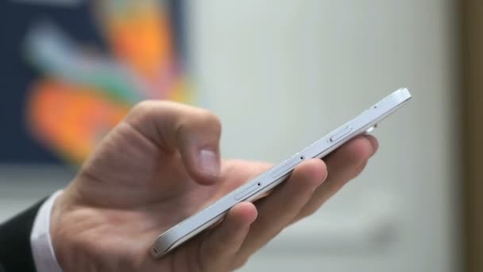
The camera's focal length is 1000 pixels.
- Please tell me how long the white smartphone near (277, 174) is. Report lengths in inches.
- 5.6 inches
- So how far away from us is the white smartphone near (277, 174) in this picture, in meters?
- 0.469 meters
